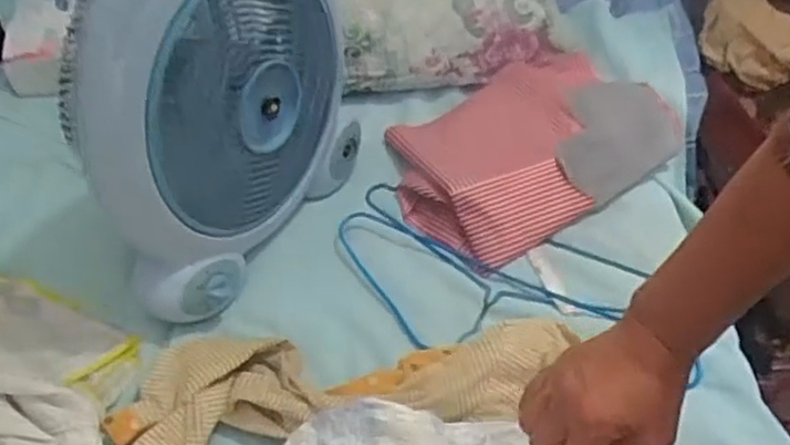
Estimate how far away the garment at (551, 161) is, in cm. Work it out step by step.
Edges: (405, 220), (654, 90)
Real size ~ 34.9 cm
Apparent size = sqrt((654 - 405)**2 + (220 - 90)**2) = 281 px
Focal length ~ 740 px
Depth = focal length * real size / apparent size = 740 * 34.9 / 281 = 91.9 cm
